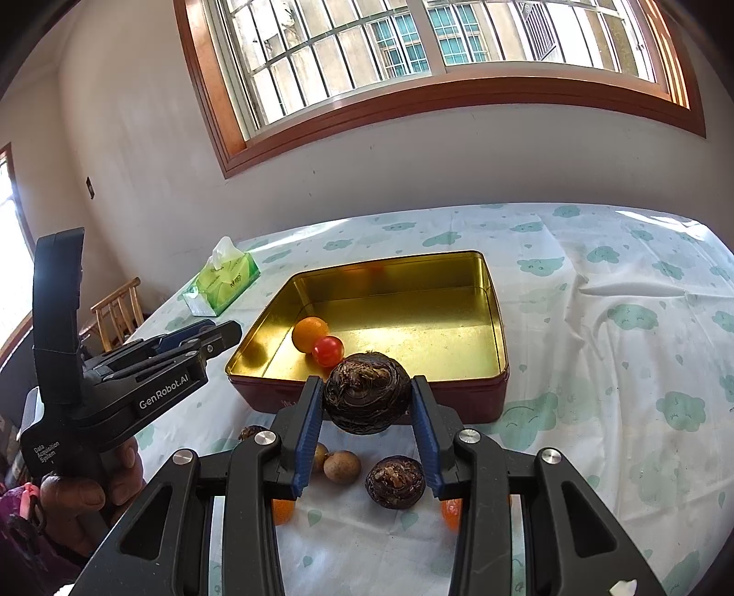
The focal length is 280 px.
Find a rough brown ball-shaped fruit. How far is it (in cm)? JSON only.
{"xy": [368, 394], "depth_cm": 10.6}
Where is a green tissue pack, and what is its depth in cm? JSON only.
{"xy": [230, 270], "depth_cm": 46.3}
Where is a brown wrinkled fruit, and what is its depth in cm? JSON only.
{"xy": [342, 466], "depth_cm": 16.6}
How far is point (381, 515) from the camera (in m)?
0.148
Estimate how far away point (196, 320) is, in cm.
46.0
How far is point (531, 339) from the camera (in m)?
0.228
